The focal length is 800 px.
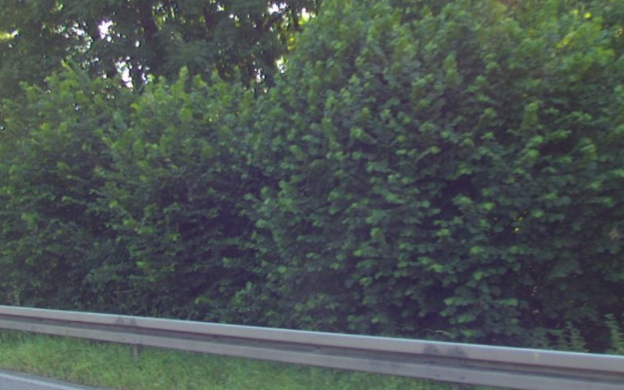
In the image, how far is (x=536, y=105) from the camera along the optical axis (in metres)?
8.61

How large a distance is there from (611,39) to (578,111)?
3.05ft

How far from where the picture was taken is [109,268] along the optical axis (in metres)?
12.0

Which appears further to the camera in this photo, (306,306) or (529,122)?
(306,306)

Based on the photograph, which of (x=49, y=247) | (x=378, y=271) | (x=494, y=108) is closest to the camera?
(x=494, y=108)

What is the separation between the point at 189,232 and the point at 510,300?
4732 millimetres

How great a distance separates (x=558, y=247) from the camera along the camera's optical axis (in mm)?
8511

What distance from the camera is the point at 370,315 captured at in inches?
359

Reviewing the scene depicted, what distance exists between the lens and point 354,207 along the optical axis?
8.39 meters

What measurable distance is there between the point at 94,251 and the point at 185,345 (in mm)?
5143

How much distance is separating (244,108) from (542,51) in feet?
14.2

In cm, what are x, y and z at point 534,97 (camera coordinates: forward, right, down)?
(843, 224, -96)

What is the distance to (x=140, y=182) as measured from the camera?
11893 millimetres

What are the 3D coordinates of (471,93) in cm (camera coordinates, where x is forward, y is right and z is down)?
(912, 175, -109)

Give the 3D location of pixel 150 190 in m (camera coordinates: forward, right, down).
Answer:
(10.63, -2.18, -0.06)

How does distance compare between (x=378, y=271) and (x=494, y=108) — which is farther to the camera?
(x=378, y=271)

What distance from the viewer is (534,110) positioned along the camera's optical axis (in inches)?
382

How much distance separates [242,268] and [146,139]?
2622 mm

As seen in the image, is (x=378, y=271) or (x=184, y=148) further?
(x=184, y=148)

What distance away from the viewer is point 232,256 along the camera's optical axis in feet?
36.6

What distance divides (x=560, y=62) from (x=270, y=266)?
3779mm

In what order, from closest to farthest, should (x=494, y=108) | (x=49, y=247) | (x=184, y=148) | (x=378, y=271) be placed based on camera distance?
(x=494, y=108) < (x=378, y=271) < (x=184, y=148) < (x=49, y=247)

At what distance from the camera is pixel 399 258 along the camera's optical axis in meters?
8.42
